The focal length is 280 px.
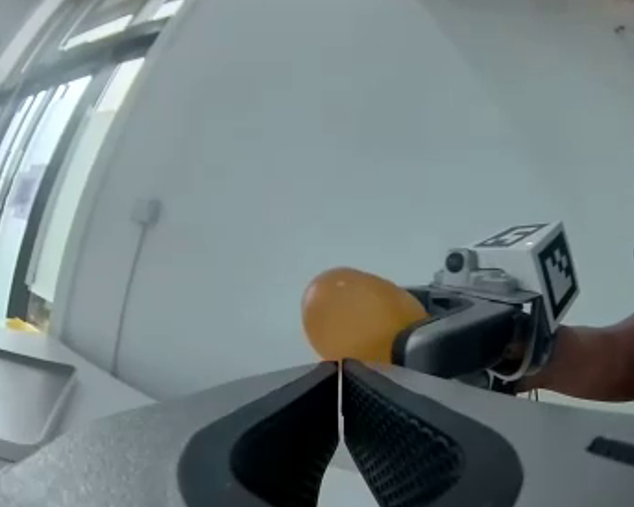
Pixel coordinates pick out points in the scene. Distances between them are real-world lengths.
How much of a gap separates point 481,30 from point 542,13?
0.41 metres

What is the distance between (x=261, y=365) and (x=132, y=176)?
833 millimetres

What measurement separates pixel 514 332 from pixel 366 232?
0.59 m

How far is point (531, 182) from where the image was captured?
2.216 ft

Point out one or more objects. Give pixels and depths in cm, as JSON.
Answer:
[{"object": "food", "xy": [359, 309], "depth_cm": 16.1}]

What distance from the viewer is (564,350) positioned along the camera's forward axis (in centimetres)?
18.8

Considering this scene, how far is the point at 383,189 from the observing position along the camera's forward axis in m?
0.75

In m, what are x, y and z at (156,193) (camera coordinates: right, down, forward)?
(-0.570, -0.202, 0.896)

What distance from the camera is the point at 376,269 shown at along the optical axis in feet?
2.37

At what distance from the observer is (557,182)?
0.66m

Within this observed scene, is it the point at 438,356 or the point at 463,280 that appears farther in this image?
the point at 463,280

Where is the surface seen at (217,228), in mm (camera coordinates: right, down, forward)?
(-306, -73, 828)

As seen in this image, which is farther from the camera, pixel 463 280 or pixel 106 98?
pixel 106 98

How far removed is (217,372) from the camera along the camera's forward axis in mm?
747

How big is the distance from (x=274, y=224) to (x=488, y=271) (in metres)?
0.66

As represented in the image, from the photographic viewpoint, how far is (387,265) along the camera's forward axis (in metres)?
0.72

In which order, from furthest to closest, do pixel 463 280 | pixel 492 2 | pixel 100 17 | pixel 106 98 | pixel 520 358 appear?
pixel 100 17
pixel 106 98
pixel 492 2
pixel 463 280
pixel 520 358

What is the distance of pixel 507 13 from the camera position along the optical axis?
77.8 centimetres
